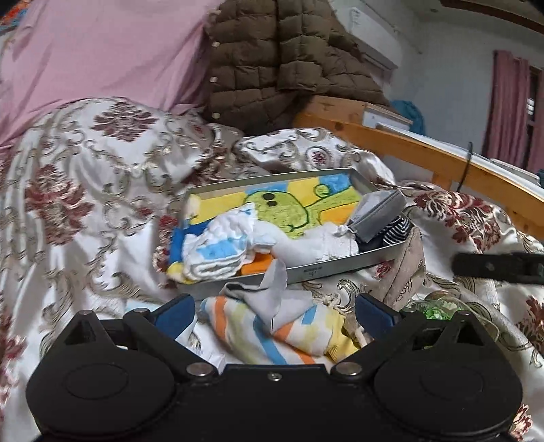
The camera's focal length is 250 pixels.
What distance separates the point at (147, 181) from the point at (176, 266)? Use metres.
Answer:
0.262 m
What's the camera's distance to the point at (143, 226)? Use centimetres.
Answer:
40.0 cm
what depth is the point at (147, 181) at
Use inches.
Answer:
18.5 in
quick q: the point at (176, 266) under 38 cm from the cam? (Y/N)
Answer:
Y
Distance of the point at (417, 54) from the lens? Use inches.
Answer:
80.9 in
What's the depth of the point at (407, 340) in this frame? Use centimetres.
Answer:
7.2 cm
